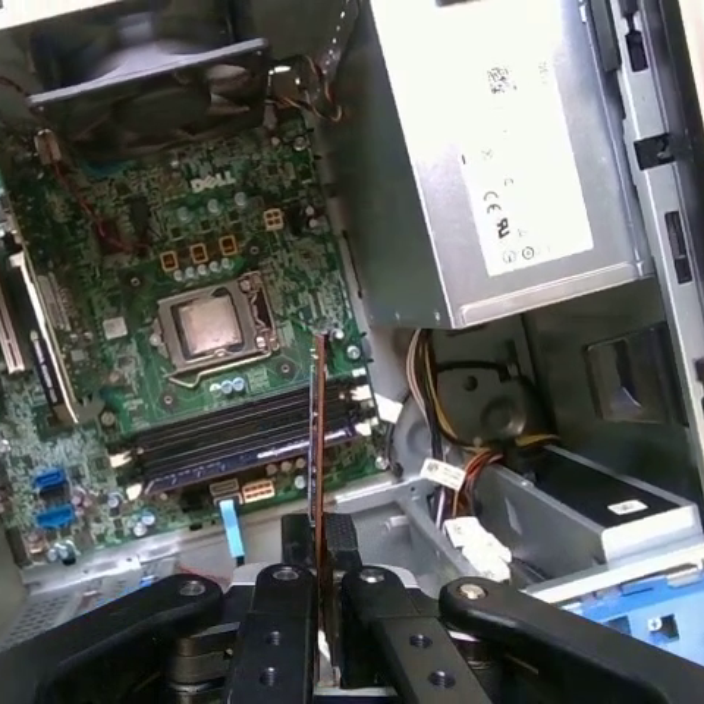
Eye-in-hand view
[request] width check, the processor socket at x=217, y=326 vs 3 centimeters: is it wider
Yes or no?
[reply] yes
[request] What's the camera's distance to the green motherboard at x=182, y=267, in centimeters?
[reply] 35.5 centimeters
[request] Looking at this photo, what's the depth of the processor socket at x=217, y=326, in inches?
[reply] 13.9 inches
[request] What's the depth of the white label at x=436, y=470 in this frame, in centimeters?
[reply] 34.5 centimeters
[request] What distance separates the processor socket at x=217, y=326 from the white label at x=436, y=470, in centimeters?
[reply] 15.7 centimeters
